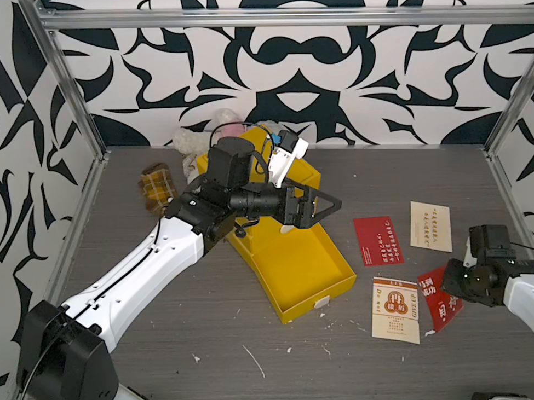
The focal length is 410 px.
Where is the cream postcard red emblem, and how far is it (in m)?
(395, 315), 0.904 m
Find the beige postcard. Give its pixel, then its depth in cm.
(430, 230), 105.1 cm
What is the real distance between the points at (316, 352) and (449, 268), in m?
0.32
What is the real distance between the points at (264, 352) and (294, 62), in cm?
69.4
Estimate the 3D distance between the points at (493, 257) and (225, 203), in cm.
45.3
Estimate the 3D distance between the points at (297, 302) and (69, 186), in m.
0.71
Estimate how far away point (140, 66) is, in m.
1.06
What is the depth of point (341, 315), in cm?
91.2
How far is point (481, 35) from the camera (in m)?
1.01
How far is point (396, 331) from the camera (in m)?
0.89
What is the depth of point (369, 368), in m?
0.84
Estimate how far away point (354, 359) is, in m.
0.85
